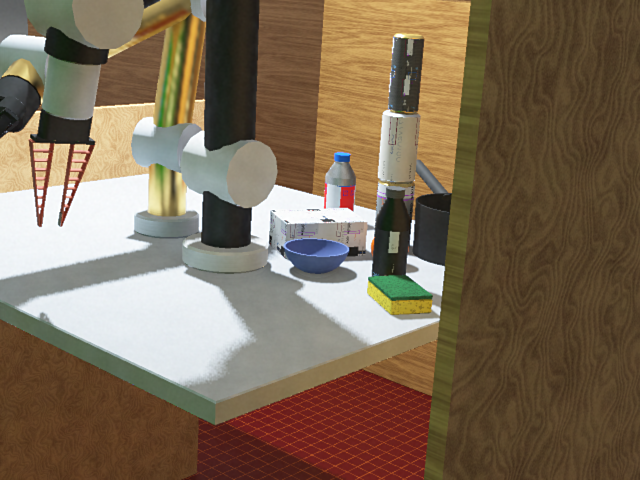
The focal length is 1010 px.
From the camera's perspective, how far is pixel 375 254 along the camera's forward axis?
5.190 ft

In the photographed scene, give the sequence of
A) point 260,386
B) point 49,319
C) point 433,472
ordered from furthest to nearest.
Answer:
1. point 49,319
2. point 260,386
3. point 433,472

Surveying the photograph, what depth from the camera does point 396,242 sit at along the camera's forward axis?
1.562 meters

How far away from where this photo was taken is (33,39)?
1.518 m

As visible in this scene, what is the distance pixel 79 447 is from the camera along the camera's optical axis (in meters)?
2.339

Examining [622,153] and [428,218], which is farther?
[428,218]

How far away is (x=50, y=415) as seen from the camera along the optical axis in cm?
225.6

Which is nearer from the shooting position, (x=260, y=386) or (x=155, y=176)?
(x=260, y=386)

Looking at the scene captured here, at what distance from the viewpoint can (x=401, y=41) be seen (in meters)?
1.714

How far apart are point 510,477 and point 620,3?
0.482m

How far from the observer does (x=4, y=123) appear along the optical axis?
1392mm

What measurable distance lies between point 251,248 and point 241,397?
49.5cm

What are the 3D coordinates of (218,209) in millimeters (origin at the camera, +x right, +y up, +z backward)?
(-162, 49, -1607)

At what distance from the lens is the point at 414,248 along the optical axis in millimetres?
1783

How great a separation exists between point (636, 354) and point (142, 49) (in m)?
5.298

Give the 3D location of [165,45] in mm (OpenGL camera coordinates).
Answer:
(-271, 341, -1768)

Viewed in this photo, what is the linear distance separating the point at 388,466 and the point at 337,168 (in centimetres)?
113.9
